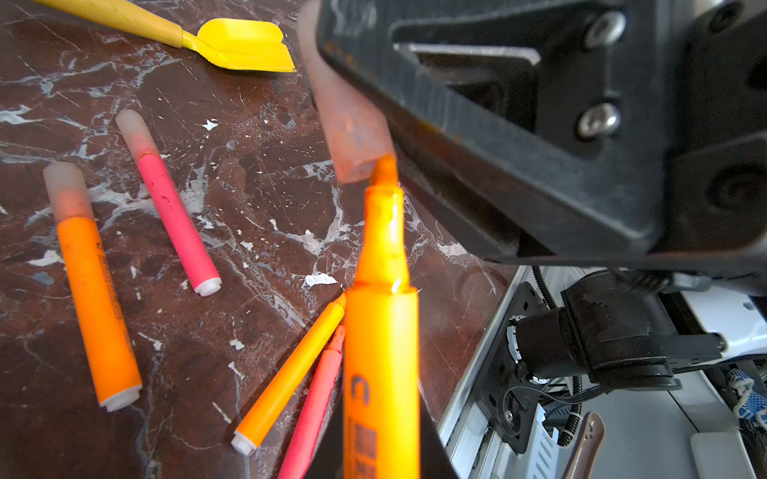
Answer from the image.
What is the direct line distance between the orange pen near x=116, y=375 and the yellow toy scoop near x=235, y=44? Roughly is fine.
Approximately 29 centimeters
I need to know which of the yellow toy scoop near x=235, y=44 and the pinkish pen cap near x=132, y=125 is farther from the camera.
The yellow toy scoop
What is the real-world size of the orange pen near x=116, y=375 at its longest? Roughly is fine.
Approximately 14 centimeters
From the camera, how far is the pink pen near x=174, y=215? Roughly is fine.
Approximately 18 centimeters
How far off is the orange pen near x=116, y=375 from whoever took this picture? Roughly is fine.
Approximately 13 centimeters
